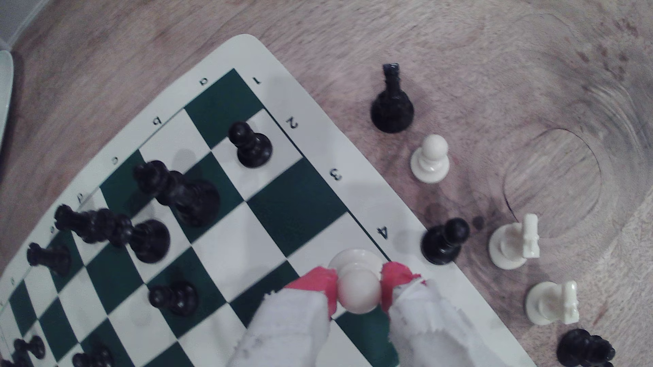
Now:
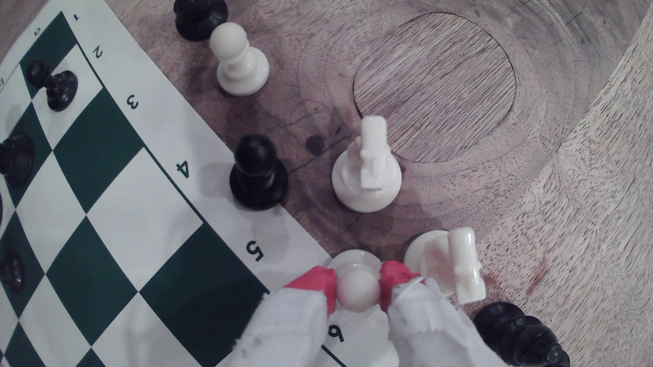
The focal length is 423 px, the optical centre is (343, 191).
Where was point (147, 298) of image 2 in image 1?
[345, 324]
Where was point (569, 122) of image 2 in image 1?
[630, 209]
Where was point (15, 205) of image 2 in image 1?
[191, 242]
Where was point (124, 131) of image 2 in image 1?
[328, 197]
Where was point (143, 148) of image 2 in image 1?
[347, 212]
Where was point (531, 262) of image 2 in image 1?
[598, 303]
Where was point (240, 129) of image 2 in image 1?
[427, 207]
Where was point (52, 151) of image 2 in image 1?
[245, 202]
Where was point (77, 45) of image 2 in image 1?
[264, 110]
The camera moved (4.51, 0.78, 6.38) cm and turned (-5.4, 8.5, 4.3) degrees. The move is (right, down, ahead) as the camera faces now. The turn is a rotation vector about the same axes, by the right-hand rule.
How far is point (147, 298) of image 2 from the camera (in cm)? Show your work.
In image 1: (345, 324)
Lens distortion: too large to triangulate
Depth ~ 12.7 cm
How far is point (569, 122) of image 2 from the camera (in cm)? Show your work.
In image 1: (630, 209)
Lens distortion: too large to triangulate
Depth ~ 14.0 cm
